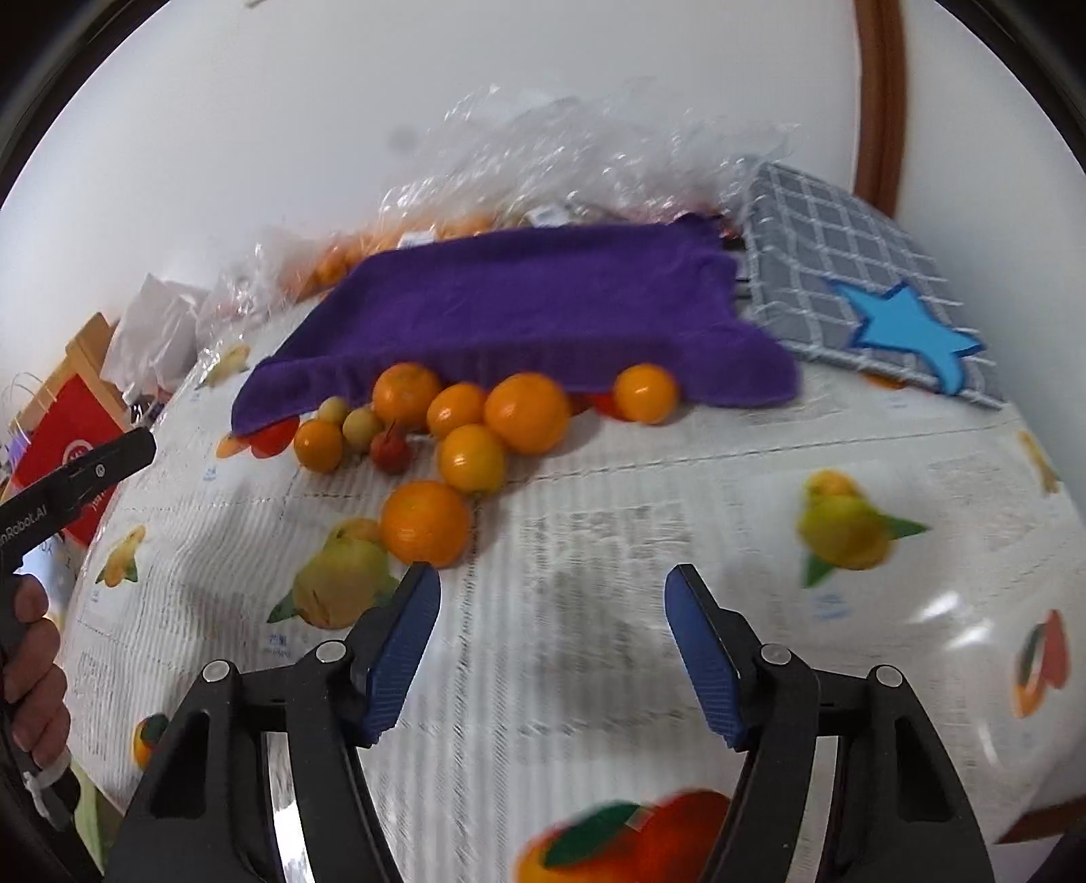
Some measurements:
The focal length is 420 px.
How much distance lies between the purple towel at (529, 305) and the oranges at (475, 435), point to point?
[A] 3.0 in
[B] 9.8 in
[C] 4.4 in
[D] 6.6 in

D

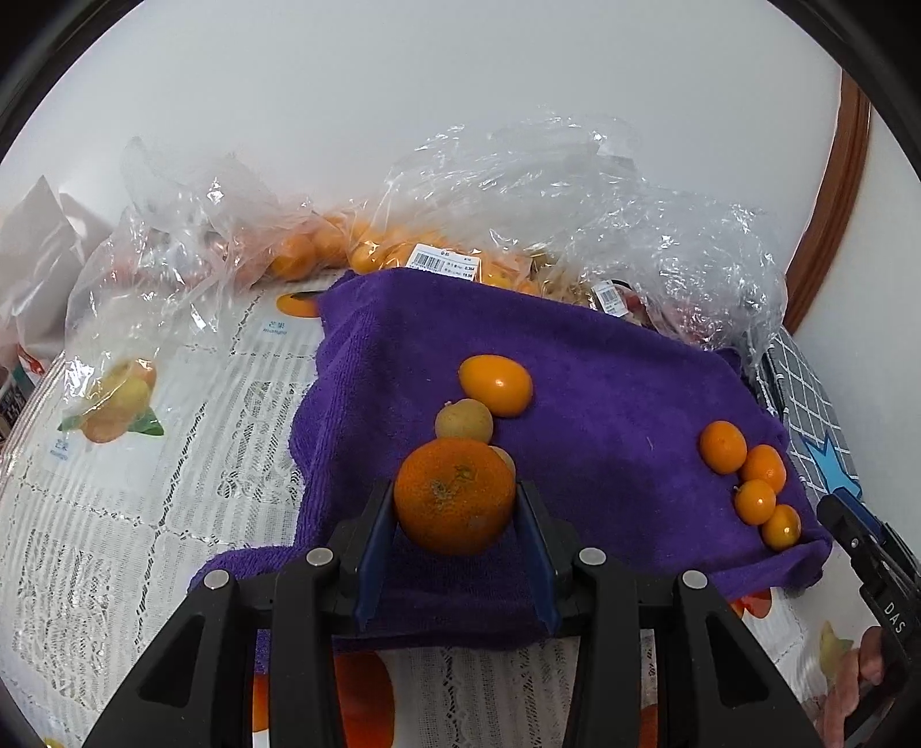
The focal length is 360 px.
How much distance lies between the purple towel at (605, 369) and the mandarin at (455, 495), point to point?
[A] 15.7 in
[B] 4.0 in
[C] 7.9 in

C

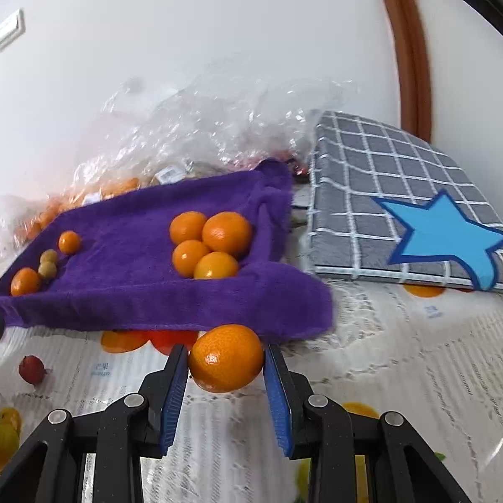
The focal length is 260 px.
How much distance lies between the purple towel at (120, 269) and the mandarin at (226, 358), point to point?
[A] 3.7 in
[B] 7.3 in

B

